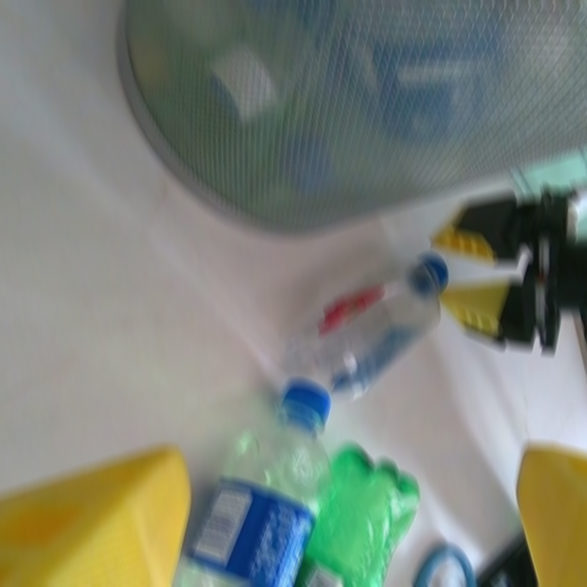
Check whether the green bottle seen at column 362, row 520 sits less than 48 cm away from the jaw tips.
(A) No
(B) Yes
(B) Yes
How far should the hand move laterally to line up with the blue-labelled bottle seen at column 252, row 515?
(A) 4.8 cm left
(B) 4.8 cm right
(A) 4.8 cm left
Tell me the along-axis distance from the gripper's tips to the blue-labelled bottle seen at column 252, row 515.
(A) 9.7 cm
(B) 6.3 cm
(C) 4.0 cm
(A) 9.7 cm
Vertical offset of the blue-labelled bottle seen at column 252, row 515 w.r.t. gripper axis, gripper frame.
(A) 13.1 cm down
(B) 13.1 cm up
(A) 13.1 cm down
